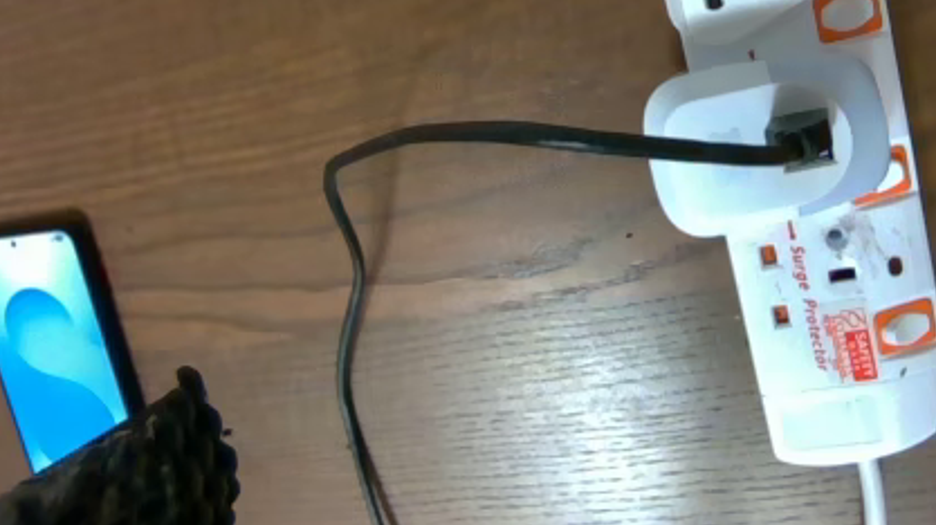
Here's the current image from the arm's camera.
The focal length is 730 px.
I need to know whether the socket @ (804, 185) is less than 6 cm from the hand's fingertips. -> no
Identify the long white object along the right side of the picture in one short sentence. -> It is a power strip with a surge protector label.
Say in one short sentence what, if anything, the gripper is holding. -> The gripper does not appear to be holding anything.
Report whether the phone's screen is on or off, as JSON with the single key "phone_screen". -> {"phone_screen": "on"}
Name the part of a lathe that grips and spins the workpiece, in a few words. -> The chuck
